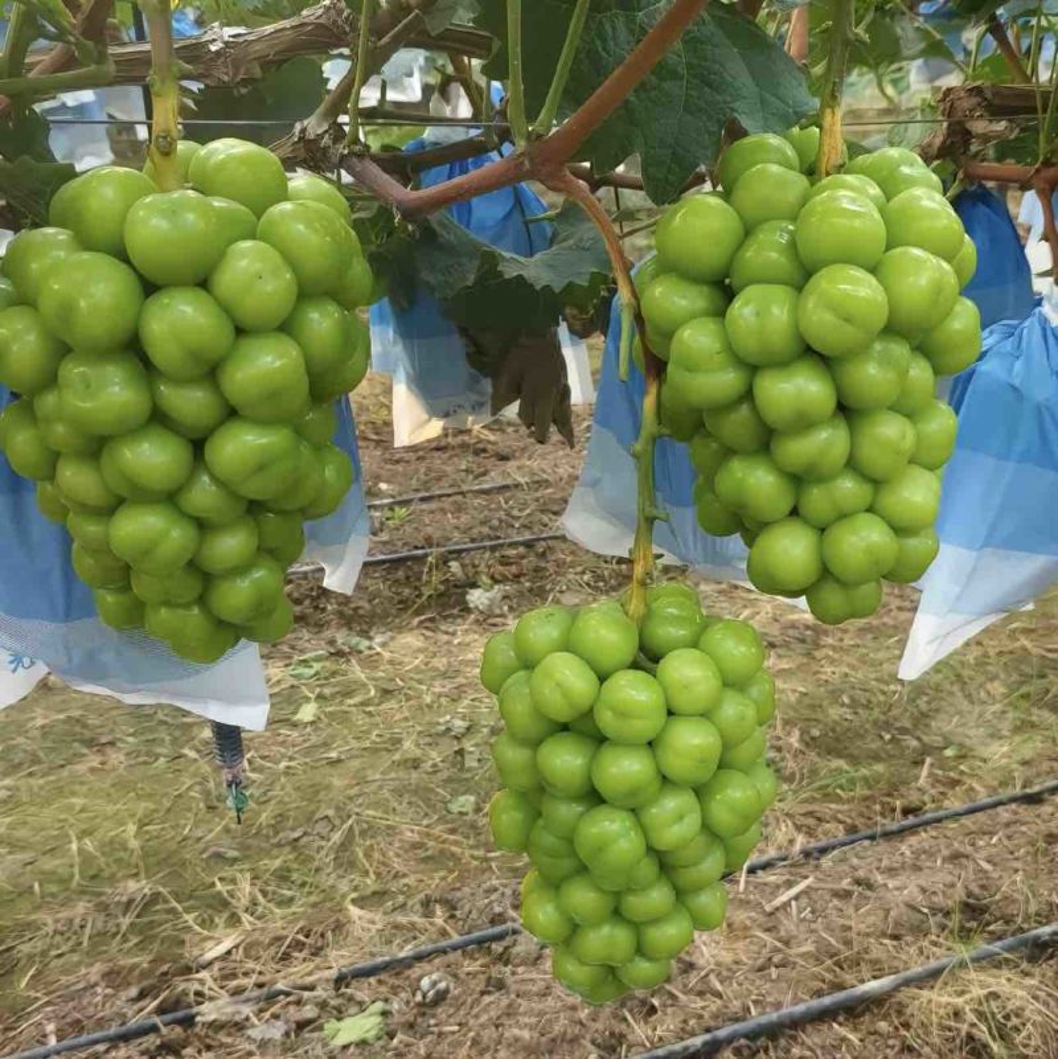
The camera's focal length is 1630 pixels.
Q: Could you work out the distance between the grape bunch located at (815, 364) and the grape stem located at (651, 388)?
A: Around 3.0 inches, point to point.
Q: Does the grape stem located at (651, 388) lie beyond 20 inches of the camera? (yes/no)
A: Yes
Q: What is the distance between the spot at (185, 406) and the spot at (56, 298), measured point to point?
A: 2.6 inches or so.
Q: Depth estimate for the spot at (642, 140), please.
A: Roughly 30.0 inches from the viewpoint.
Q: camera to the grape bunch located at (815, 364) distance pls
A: 26.7 inches, roughly.
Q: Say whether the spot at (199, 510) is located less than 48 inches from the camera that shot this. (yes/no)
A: Yes
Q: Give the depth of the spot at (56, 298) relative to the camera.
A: Its depth is about 26.0 inches.
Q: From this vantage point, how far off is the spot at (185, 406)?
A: Maybe 26.4 inches.
